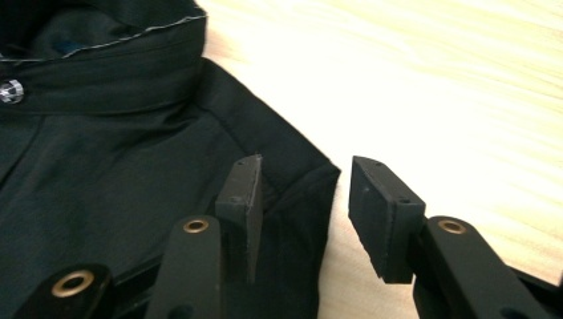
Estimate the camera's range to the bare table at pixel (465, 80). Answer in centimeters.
roughly 16.6 cm

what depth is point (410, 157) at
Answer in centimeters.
roughly 14.6 cm

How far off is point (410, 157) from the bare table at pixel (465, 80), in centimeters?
roughly 6.4 cm

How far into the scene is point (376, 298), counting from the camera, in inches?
roughly 4.7 in

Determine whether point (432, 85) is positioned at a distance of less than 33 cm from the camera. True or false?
true

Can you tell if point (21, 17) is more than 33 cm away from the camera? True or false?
false

